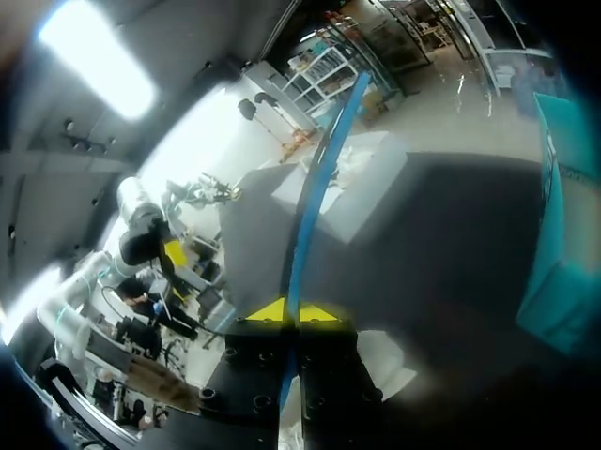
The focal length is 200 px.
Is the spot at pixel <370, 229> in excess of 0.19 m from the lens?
Yes.

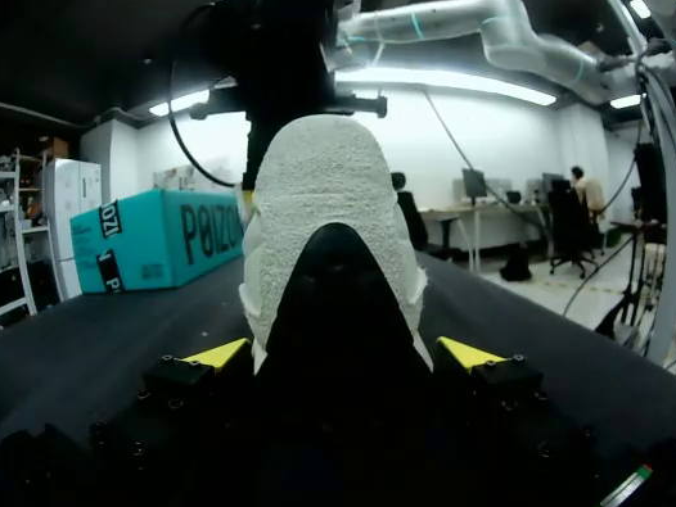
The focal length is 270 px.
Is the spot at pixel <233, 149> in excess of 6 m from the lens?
No.

